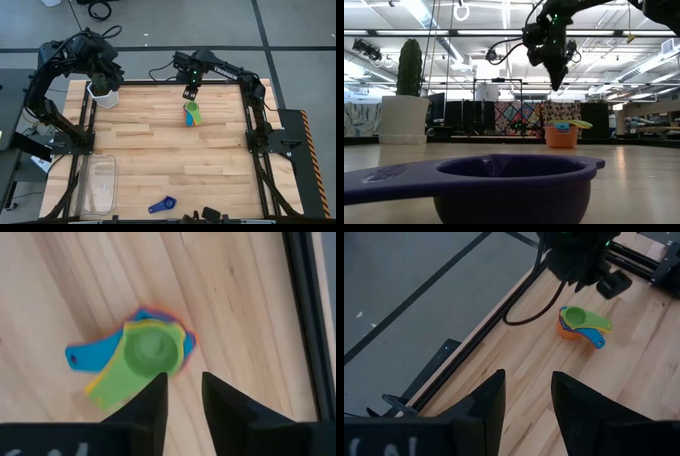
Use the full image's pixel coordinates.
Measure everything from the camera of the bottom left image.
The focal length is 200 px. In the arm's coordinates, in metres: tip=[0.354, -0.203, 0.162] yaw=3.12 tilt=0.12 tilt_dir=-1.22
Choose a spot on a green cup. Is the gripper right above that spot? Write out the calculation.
Green cup: at (151, 350)
Spot straight below the gripper: (182, 340)
Gap right in the image ≈ -0.031 m
Gap up in the image ≈ -0.012 m
Image right, in the arm's axes = (cos(yaw), sin(yaw)) = (cos(3.12), sin(3.12)) = (-1.000, 0.022)
Image up, in the arm's axes = (-sin(yaw), cos(yaw)) = (-0.022, -1.000)
Move = gap right × image right + gap up × image up = -0.031 × (-1.000, 0.022) + (-0.012) × (-0.022, -1.000) = (0.031, 0.011) m
New position = tip + move = (0.354, -0.203) + (0.031, 0.011) = (0.385, -0.192) m
Distance to move = √(0.031² + 0.011²) = 0.033 m
Lined up (within 0.02 m)? 0.033 ≥ 0.02, so no
